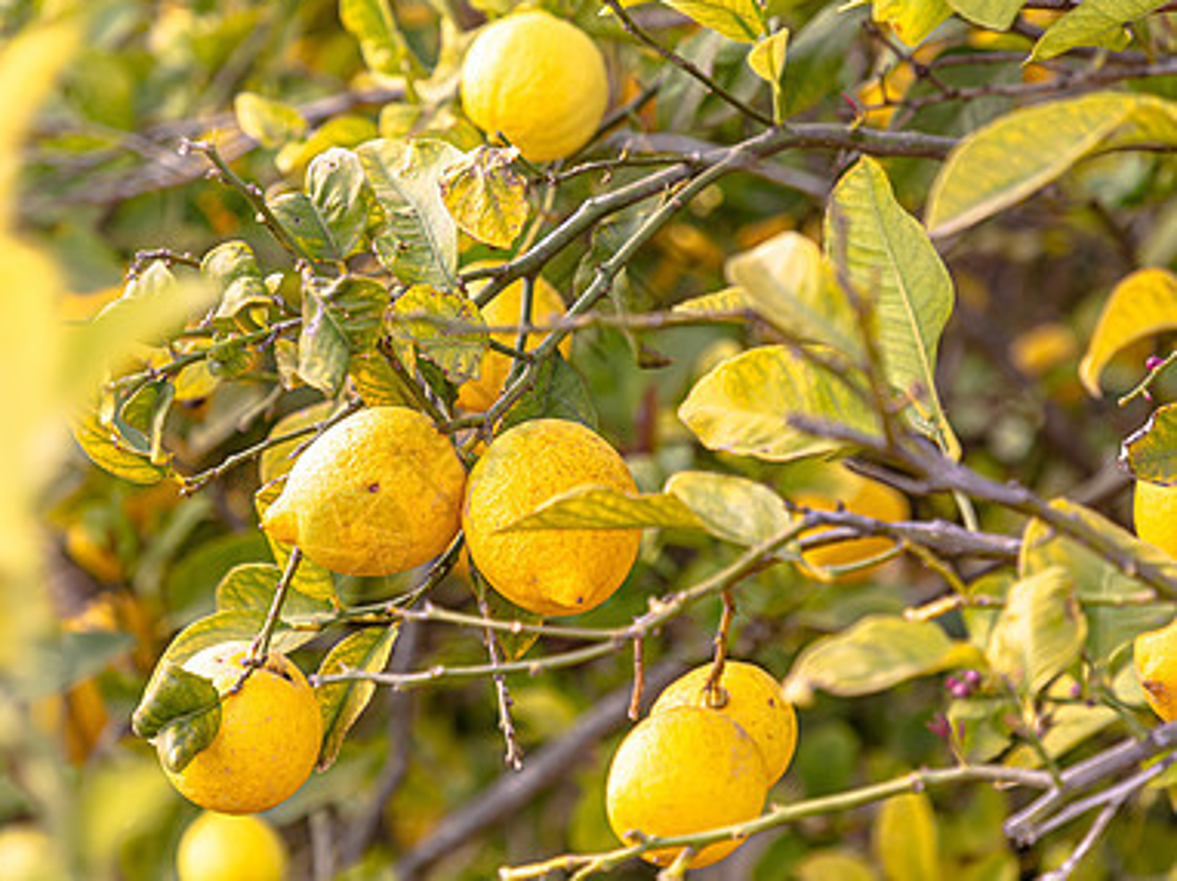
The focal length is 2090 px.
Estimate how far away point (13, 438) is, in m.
0.512
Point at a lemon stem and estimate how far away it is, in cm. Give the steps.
Position in the image: (275, 608)
Edge pixels: (254, 666), (297, 549)
Size in pixels = sqrt((297 - 254)^2 + (666 - 549)^2) = 125 px
Actual size ≈ 5.0 cm
Depth = focal length * actual size / size in pixels = 2090 * 5.0 / 125 = 83.6 cm
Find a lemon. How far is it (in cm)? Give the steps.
Position in the image: (371, 494)
Edge pixels: (269, 534), (457, 460)
Size in pixels = sqrt((457 - 269)^2 + (534 - 460)^2) = 202 px
Actual size ≈ 7.8 cm
Depth = focal length * actual size / size in pixels = 2090 * 7.8 / 202 = 80.7 cm
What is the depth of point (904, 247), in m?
0.830
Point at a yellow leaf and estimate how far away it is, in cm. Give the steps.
Position in the image: (771, 66)
Edge pixels: (768, 38), (777, 118)
Size in pixels = sqrt((777 - 768)^2 + (118 - 38)^2) = 81 px
Actual size ≈ 3.4 cm
Depth = focal length * actual size / size in pixels = 2090 * 3.4 / 81 = 87.7 cm
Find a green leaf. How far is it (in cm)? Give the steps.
Position in the image: (895, 288)
Edge pixels: (858, 164), (950, 454)
Size in pixels = sqrt((950 - 858)^2 + (454 - 164)^2) = 304 px
Actual size ≈ 12.0 cm
Depth = focal length * actual size / size in pixels = 2090 * 12.0 / 304 = 82.5 cm
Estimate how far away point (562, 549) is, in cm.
80.2
